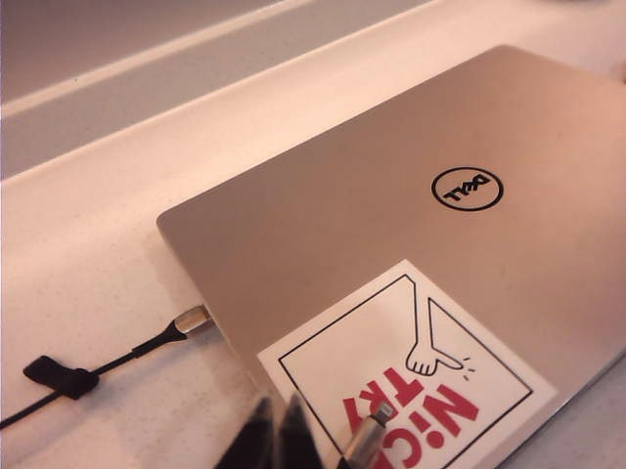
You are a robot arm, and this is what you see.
Query: Figure out whether the plug at (192, 319) lies left or right of the hand.
Result: I'd say left.
Query: Verify: TCP axis passes within 2 inches of the red-lettered sticker at (411, 391).
Result: no
Query: Where does the black strap at (57, 376) sit, left or right, with respect to the gripper?
Result: Left, I think.
Query: Ignoring left-right and up-down, how far ahead of the fingers along the gripper's pointing direction is the red-lettered sticker at (411, 391) in inches?
Result: Estimated 2.6 inches.
Query: If we only count the gripper's forward direction, how far is the plug at (192, 319) from the fingertips in inches?
Result: It's 4.7 inches.
Query: How much approach distance remains between the fingertips and the black strap at (57, 376) in inches?
Result: 4.0 inches.
